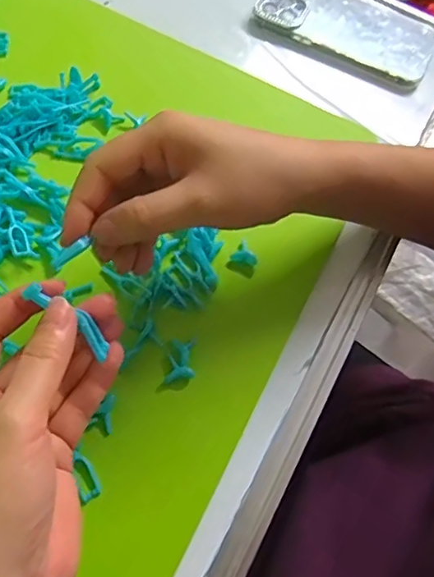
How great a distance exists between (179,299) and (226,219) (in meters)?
0.087

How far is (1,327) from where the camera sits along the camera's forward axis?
262 mm

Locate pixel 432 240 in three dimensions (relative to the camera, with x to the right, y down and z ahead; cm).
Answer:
(14.6, -3.4, 36.9)

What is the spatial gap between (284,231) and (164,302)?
98 mm

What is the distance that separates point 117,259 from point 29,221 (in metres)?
0.100

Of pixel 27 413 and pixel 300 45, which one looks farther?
pixel 300 45

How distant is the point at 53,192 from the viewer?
14.35 inches

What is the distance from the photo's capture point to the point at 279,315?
36.7 cm

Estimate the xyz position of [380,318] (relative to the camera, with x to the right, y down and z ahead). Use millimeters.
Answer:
(162, 27, 555)

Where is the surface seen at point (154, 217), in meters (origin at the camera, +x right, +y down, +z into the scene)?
(-0.031, -0.037, 0.265)

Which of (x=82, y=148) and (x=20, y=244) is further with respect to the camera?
(x=82, y=148)

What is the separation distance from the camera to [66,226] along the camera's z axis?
0.900ft

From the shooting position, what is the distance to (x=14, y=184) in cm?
35.7

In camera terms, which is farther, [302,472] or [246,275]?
[302,472]

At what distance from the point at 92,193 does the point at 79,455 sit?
0.145m

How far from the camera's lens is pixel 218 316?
0.354 m

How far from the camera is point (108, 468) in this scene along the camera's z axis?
316mm

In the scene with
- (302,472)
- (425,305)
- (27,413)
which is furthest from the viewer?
(425,305)

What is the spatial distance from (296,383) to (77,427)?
13.8 centimetres

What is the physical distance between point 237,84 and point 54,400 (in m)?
0.299

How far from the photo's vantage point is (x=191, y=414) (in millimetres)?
339

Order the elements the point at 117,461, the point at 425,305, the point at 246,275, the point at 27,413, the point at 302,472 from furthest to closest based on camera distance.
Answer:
1. the point at 425,305
2. the point at 302,472
3. the point at 246,275
4. the point at 117,461
5. the point at 27,413

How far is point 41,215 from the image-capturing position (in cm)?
36.5
